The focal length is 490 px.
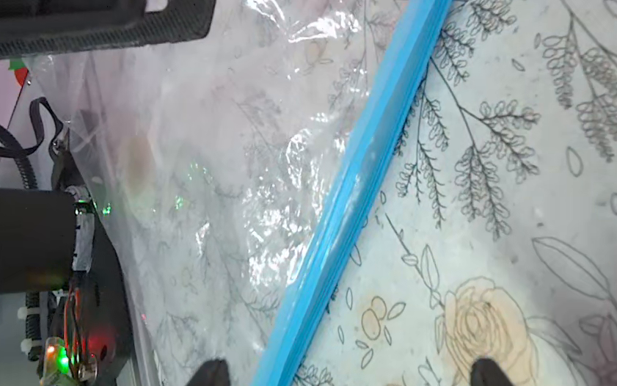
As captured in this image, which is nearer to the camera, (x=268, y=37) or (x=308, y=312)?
(x=308, y=312)

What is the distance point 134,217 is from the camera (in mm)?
330

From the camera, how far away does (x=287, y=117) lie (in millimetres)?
213

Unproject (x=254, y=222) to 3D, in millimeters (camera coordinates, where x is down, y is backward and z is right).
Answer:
(11, -226, -23)

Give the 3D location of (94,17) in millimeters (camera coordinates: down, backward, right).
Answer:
(-31, -91, -39)

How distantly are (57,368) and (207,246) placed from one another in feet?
0.489

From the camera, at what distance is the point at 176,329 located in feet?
0.900

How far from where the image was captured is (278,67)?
22.0 centimetres

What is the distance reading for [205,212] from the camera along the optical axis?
0.853 ft

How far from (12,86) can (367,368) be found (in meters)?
0.607

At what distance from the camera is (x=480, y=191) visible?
14.0 centimetres

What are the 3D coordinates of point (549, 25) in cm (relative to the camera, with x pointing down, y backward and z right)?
(-4.2, -12.4, 6.6)

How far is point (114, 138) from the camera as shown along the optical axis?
14.56 inches

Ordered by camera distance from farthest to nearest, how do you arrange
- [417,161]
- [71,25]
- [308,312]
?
1. [308,312]
2. [417,161]
3. [71,25]

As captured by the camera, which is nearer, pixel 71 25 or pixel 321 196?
pixel 71 25

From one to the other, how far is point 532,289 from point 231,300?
143mm

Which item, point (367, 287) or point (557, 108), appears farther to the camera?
point (367, 287)

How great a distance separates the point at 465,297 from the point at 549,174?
0.041 m

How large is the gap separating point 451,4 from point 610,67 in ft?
0.175

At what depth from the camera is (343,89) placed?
186 mm

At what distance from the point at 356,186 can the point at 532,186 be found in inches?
2.28

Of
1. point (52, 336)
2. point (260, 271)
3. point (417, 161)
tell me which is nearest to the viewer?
point (417, 161)

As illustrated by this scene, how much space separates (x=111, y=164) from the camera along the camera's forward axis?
14.48 inches
